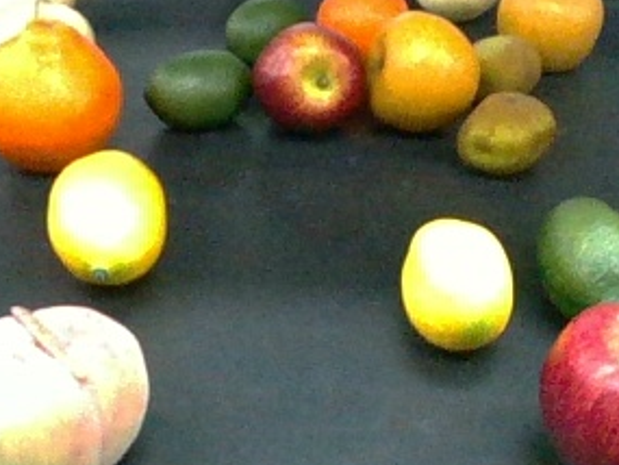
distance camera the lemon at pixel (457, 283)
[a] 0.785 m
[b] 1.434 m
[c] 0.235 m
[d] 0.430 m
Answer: d
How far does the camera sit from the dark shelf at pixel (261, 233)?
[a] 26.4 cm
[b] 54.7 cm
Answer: b
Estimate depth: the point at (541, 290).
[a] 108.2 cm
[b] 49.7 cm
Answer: b
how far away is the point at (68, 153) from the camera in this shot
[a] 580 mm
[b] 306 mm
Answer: a
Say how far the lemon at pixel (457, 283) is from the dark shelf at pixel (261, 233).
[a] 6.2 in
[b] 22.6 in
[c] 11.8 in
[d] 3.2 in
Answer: a
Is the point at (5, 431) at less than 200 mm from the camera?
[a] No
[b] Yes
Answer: a
